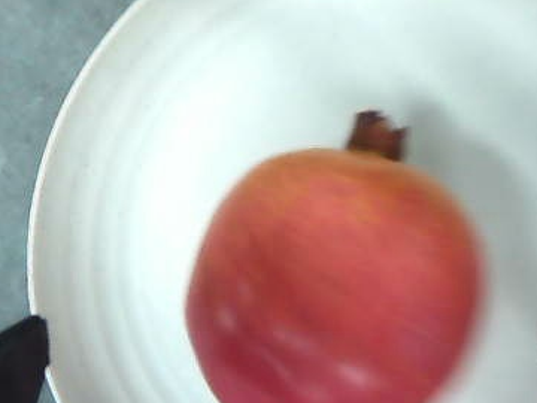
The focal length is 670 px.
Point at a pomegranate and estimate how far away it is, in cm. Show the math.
Position in the image: (336, 284)
Edge pixels: (198, 360), (469, 225)
Span in pixels = √((469 - 198)² + (360 - 225)²) = 303 px
Real span ≈ 7.2 cm
Distance = focal length × real span / span in pixels = 670 × 7.2 / 303 = 15.9 cm
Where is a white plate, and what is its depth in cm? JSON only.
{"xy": [431, 12], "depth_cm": 21.6}
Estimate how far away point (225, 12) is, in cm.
22.9
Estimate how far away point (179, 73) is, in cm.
23.5
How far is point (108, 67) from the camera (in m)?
0.228
